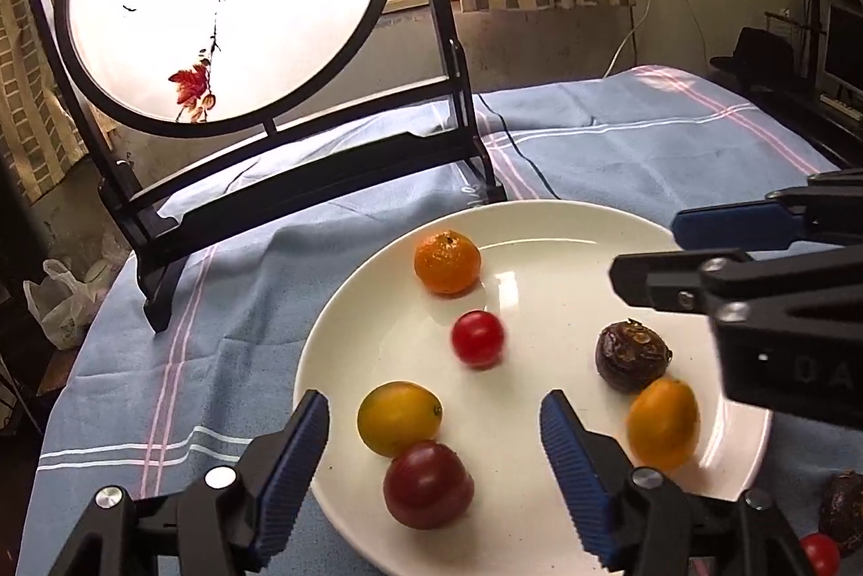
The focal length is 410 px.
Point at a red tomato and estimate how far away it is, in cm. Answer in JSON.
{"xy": [477, 338], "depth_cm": 21.4}
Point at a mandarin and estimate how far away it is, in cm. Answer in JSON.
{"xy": [446, 262], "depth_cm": 25.5}
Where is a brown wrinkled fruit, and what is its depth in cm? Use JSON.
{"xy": [633, 348], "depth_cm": 18.5}
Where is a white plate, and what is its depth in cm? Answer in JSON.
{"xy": [572, 563], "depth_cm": 13.7}
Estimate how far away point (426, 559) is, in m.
0.145
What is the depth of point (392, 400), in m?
0.182
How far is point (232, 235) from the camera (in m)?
0.363
